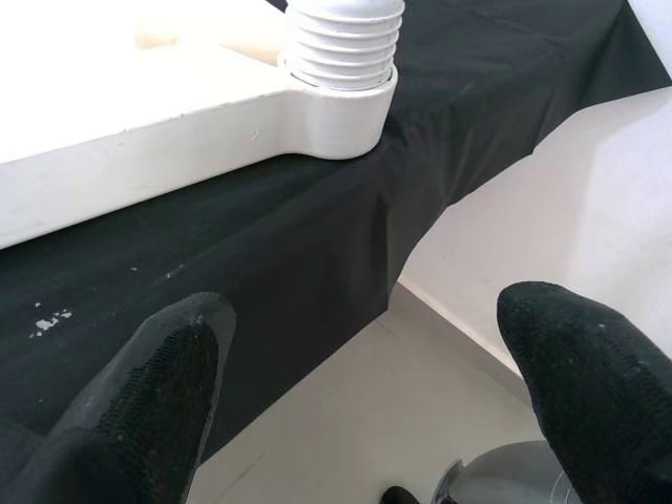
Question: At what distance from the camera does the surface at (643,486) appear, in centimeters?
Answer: 6.1

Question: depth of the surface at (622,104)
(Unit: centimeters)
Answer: 53.1

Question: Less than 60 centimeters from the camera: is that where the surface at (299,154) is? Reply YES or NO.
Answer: YES

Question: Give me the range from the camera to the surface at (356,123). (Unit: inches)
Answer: 9.0

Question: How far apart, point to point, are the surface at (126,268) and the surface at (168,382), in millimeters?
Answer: 136

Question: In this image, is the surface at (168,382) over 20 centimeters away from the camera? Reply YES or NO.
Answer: NO

